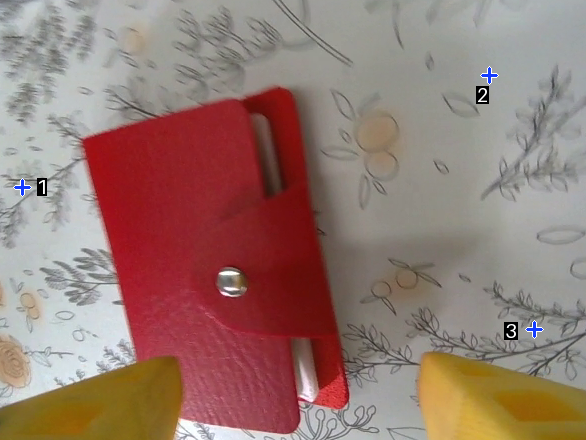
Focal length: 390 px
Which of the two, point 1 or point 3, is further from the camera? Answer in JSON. {"result": "point 1"}
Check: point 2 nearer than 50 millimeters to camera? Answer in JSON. {"result": false}
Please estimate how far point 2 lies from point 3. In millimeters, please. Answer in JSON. {"result_mm": 74}
